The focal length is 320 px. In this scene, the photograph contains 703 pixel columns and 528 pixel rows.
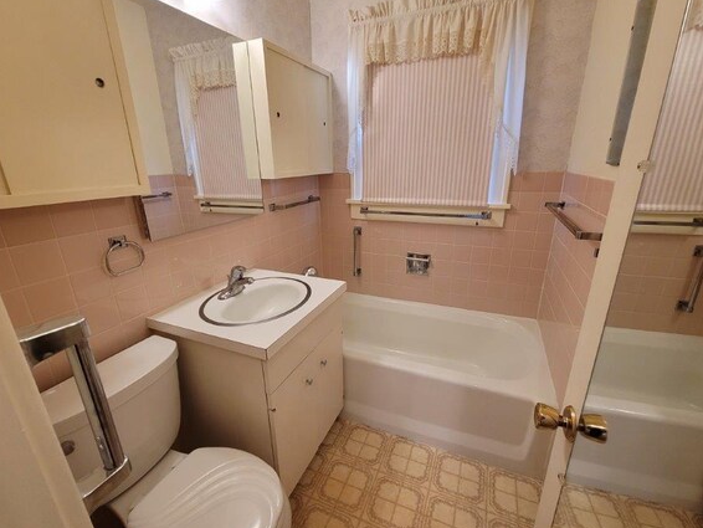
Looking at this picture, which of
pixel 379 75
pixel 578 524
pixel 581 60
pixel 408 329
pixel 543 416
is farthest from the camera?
pixel 408 329

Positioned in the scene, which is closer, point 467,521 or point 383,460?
point 467,521

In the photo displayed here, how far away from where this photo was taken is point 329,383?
60.6 inches

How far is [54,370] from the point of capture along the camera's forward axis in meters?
0.91

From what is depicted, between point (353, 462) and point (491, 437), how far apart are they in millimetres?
664

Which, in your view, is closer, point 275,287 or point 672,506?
point 672,506

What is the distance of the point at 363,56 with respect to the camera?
1.83 metres

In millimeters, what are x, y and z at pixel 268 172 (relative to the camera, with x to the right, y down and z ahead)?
(-402, -445, 1569)

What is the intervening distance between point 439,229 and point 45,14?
184cm

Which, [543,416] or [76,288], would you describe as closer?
[543,416]

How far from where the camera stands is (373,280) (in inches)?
91.5

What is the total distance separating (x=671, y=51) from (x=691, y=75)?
9.1 inches

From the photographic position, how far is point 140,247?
1.11 m

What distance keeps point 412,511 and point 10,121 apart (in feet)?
5.91

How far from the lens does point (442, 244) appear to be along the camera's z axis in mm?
2059

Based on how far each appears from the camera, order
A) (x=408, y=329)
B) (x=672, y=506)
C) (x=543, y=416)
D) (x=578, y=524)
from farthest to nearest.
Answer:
(x=408, y=329), (x=672, y=506), (x=578, y=524), (x=543, y=416)

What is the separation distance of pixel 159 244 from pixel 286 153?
0.77 m

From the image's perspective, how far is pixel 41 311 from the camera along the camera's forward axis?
0.87m

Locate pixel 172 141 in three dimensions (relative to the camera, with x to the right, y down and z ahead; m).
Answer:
(-0.66, -0.45, 1.18)

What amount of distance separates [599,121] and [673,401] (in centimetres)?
113

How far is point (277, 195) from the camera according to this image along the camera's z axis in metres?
1.84

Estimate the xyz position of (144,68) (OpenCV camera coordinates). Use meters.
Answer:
(-0.68, -0.64, 1.06)

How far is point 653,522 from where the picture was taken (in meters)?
0.81
